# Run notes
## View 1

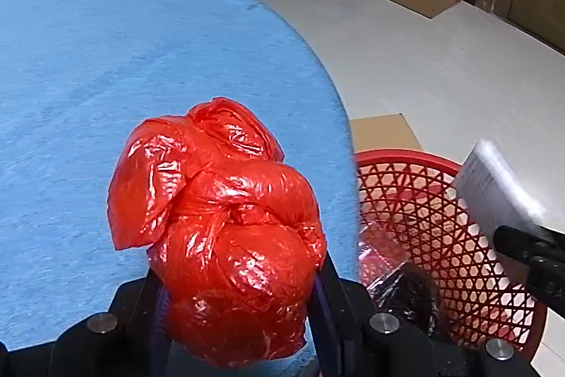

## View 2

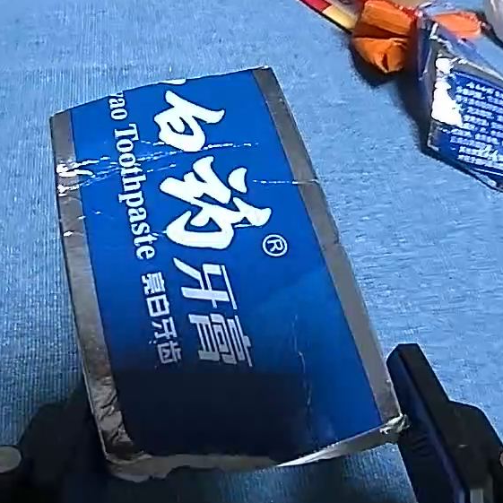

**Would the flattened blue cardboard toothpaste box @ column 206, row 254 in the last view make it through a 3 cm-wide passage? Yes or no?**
no

